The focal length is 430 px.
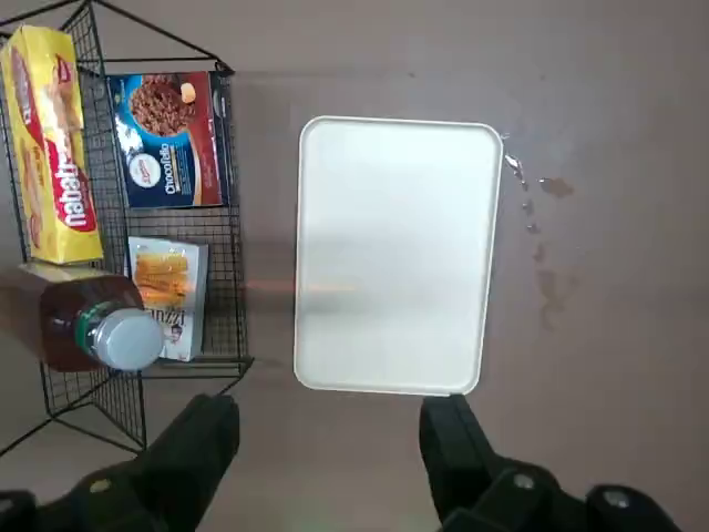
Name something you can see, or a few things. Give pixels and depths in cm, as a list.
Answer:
- yellow-and-red box (50,144): 36.1 cm
- small packet (166,295): 55.9 cm
- white tray (393,254): 59.4 cm
- blue-and-red cookie box (166,137): 51.2 cm

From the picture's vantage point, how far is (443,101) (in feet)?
1.83

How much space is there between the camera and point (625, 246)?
587 millimetres

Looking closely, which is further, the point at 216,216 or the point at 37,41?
the point at 216,216

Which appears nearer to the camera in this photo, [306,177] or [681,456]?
[306,177]

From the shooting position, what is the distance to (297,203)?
1.915 feet

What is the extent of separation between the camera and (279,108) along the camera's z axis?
564 millimetres

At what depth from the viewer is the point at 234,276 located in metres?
0.60

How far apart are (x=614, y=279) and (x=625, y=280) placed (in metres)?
0.02

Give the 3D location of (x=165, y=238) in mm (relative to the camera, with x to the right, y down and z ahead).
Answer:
(-267, -44, 592)

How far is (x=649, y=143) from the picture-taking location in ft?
1.84

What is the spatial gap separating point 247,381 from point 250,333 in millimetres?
76

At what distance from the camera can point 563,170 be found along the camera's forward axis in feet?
1.87

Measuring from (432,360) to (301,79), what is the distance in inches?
16.76

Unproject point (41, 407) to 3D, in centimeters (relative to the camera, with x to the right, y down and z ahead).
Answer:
(-48.0, 20.8, 64.4)

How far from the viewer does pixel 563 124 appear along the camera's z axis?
56.0cm

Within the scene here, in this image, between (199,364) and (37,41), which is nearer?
(37,41)

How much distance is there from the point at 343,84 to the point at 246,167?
0.556 ft
